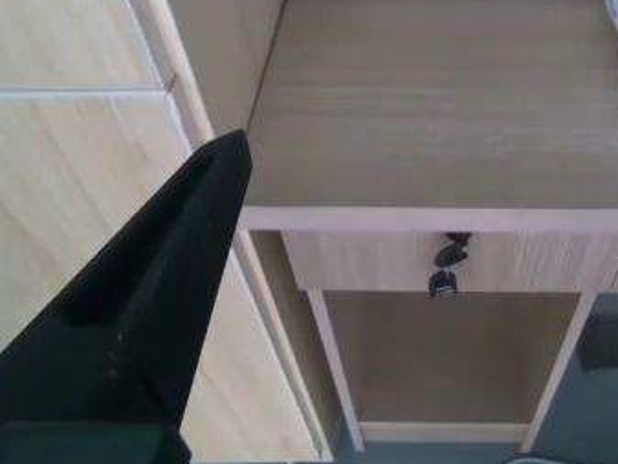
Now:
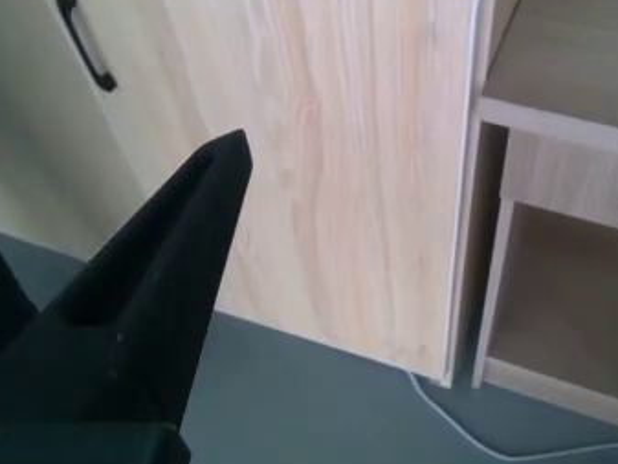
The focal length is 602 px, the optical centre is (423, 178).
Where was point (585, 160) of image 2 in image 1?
[372, 240]
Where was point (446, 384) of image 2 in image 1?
[327, 459]
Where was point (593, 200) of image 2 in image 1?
[395, 274]
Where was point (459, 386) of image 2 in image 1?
[343, 454]
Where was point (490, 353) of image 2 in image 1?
[360, 418]
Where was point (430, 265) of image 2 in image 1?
[254, 369]
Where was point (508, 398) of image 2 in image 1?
[396, 451]
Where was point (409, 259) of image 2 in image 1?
[230, 369]
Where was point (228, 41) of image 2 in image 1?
out of view
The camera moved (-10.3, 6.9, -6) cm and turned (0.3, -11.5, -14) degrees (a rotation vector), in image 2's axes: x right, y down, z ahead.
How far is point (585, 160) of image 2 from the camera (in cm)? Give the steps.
In image 1: (372, 240)
Lens distortion: small
With the camera's turn undone = (372, 240) rotated by (-0.3, 11.5, 14) degrees = (478, 244)
Shift in x = 478 − 585 = -107 px
Pixels from centre = 478 − 423 = 55 px
Depth = (focal length × move right − pixels from centre × move ahead) / shift = (602 × (-10.3) − 55 × (-6)) / (-107) = (-6200.6 − (-330)) / (-107) = -5870.6 / (-107) = 54.9 cm
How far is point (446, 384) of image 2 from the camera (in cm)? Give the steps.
In image 1: (327, 459)
Lens distortion: small
With the camera's turn undone = (327, 459) rotated by (-0.3, 11.5, 14) degrees = (383, 440)
Shift in x = 383 − 446 = -63 px
Pixels from centre = 383 − 423 = -40 px
Depth = (focal length × move right − pixels from centre × move ahead) / shift = (602 × (-10.3) − (-40) × (-6)) / (-63) = (-6200.6 − 240) / (-63) = -6440.6 / (-63) = 102.2 cm
